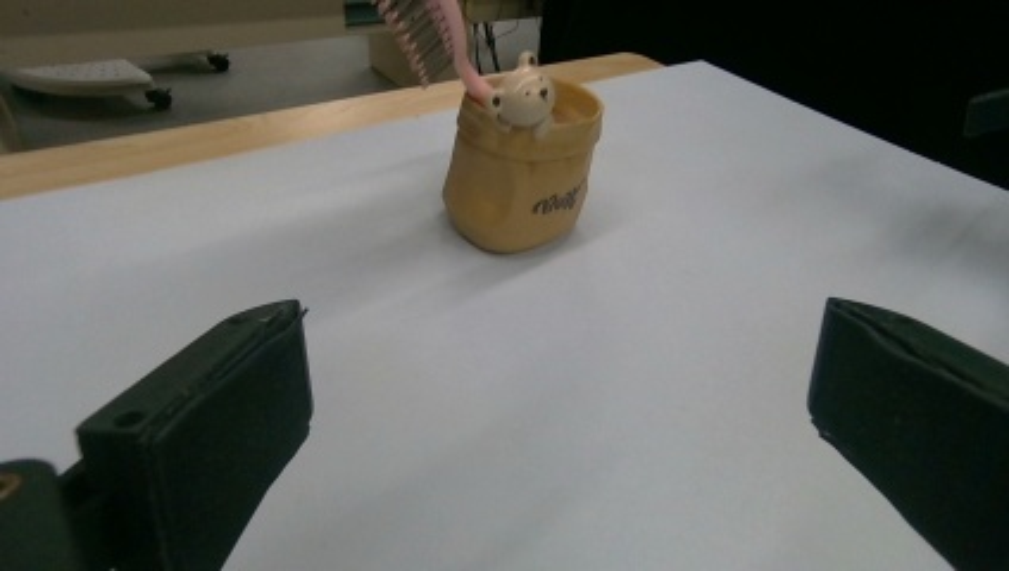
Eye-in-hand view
* **width (the pot at [524, 179]):** 75 millimetres
* **the pot at [524, 179] depth value:** 265 millimetres
